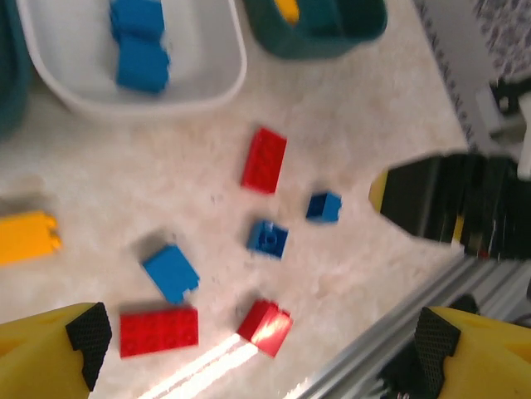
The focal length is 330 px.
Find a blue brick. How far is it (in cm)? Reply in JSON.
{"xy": [168, 268], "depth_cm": 26.9}
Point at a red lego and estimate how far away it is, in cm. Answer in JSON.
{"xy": [266, 326], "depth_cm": 30.0}
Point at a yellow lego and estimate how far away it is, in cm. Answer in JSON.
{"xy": [28, 236], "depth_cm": 22.9}
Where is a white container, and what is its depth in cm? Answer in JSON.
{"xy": [72, 47], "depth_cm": 28.3}
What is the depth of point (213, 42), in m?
0.328
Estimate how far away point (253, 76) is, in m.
0.367
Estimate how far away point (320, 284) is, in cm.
37.0
